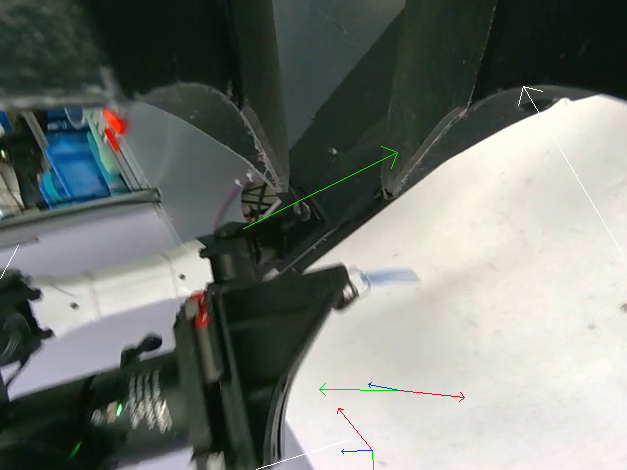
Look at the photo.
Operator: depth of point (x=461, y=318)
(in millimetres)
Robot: 490 mm
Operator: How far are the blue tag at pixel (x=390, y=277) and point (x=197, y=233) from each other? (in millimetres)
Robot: 432 mm
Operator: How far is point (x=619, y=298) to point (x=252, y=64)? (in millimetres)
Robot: 435 mm
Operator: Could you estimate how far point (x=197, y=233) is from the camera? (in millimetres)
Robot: 814 mm
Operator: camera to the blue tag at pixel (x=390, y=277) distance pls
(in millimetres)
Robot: 530 mm
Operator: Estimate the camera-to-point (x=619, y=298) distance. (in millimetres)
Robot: 377 mm
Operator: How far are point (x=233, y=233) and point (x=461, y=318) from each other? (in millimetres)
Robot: 319 mm
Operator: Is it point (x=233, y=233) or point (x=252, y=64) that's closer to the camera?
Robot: point (x=252, y=64)
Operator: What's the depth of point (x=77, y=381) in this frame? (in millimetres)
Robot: 232 mm
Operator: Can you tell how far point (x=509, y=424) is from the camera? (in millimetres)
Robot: 483 mm
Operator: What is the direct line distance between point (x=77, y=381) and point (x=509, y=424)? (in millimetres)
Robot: 462 mm
